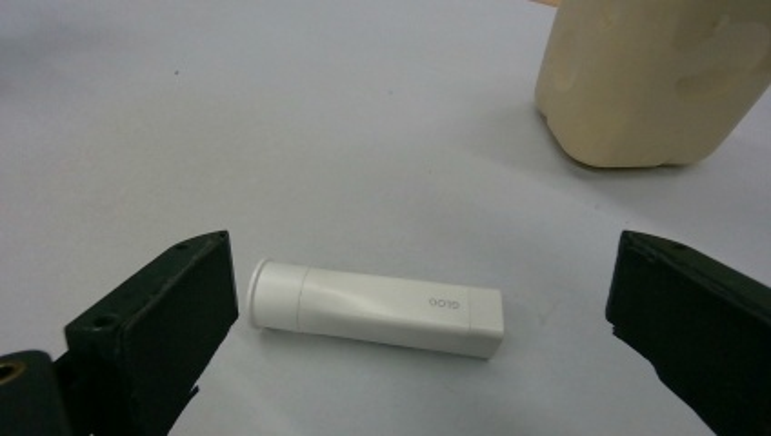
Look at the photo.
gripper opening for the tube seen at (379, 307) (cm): 2
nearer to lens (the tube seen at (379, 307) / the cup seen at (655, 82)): tube
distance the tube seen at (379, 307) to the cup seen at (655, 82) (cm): 15
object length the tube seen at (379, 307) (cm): 9
